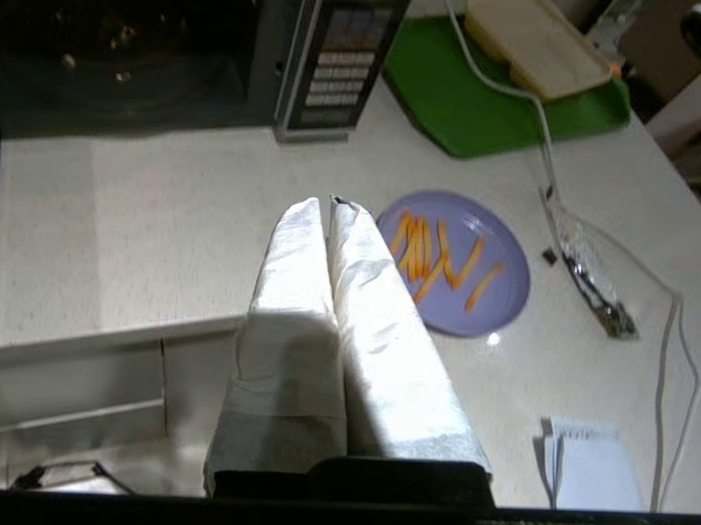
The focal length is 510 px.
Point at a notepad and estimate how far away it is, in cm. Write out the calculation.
Position in the image: (591, 463)
Endpoints: (536, 463), (632, 465)
Span in pixels = sqrt((632 - 536)^2 + (465 - 463)^2) = 96 px
True span ≈ 10.1 cm
Distance from the camera = focal length * true span / span in pixels = 510 * 10.1 / 96 = 53.7 cm
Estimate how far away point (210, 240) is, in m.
0.603
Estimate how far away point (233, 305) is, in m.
0.565
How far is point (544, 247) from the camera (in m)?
0.661
